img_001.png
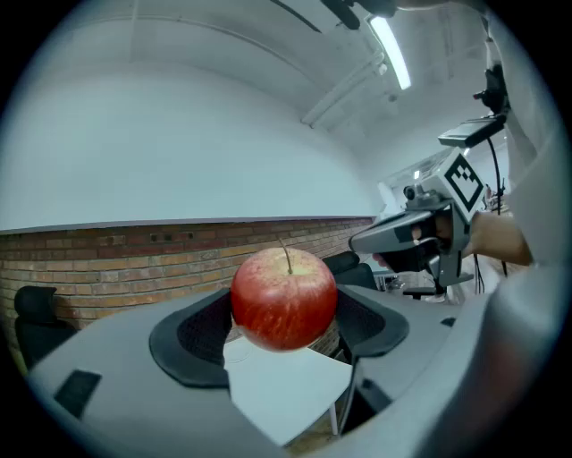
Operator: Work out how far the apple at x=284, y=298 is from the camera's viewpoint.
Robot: 64 mm
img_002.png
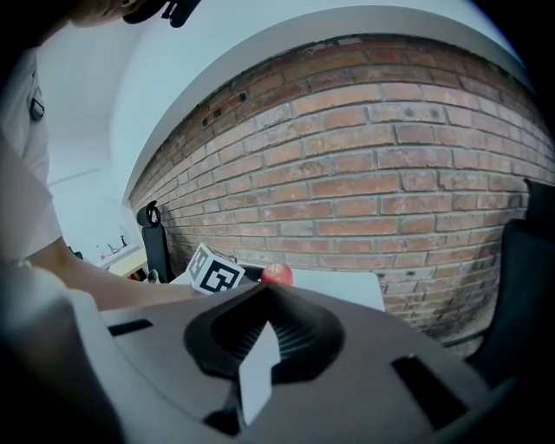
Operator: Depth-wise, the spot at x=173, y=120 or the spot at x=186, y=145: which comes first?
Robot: The spot at x=173, y=120
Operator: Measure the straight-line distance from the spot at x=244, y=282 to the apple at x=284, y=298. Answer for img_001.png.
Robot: 24 mm
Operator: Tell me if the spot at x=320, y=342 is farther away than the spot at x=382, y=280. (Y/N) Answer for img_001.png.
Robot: N
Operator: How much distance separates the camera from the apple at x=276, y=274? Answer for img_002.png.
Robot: 293 mm
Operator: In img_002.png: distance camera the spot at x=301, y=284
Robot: 389 mm
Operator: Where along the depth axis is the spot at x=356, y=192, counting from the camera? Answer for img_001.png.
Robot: 1821 mm
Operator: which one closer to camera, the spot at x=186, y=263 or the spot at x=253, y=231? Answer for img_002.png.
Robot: The spot at x=253, y=231
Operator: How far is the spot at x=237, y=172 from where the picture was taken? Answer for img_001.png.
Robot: 726 mm
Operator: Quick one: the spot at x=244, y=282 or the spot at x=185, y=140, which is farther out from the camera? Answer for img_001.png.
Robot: The spot at x=185, y=140
